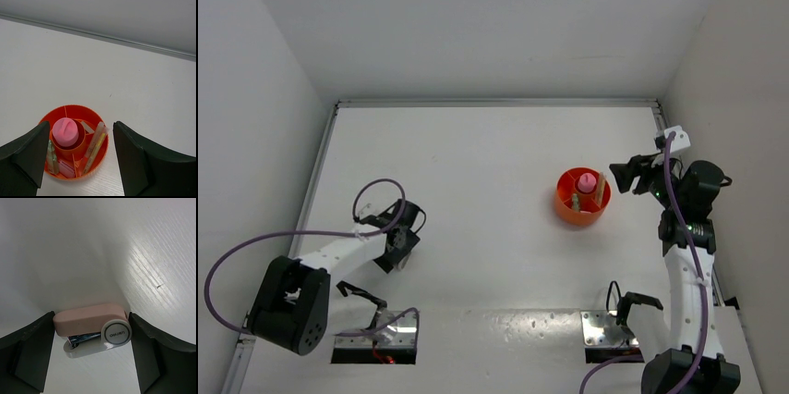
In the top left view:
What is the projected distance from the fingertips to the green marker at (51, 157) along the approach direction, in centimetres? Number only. 4.6
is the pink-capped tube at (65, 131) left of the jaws Yes
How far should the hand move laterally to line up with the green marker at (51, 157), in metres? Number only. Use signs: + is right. -0.059
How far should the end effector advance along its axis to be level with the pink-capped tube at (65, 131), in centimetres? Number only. 5.5
